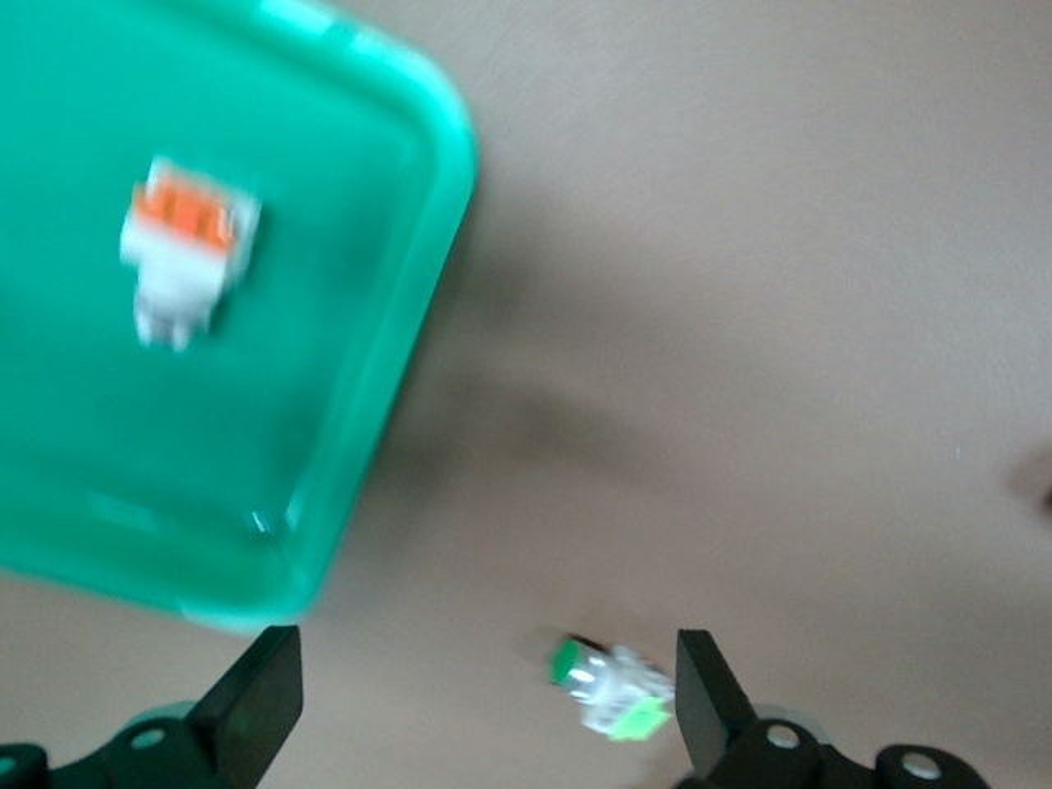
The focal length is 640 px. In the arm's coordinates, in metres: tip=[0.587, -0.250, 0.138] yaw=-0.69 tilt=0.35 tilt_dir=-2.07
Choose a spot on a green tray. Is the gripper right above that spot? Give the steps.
Green tray: at (184, 484)
Where the gripper would land: (485, 402)
Gap right in the image ≈ -0.148 m
Gap up in the image ≈ -0.035 m
Image right, in the arm's axes = (cos(yaw), sin(yaw)) = (cos(-0.69), sin(-0.69)) = (0.771, -0.637)
Image up, in the arm's axes = (-sin(yaw), cos(yaw)) = (0.637, 0.771)
Move = gap right × image right + gap up × image up = -0.148 × (0.771, -0.637) + (-0.035) × (0.637, 0.771) = (-0.136, 0.067) m
New position = tip + move = (0.587, -0.250) + (-0.136, 0.067) = (0.451, -0.183) m
Distance to move = √((-0.136)² + 0.067²) = 0.152 m
Lined up (within 0.02 m)? 0.152 ≥ 0.02, so no
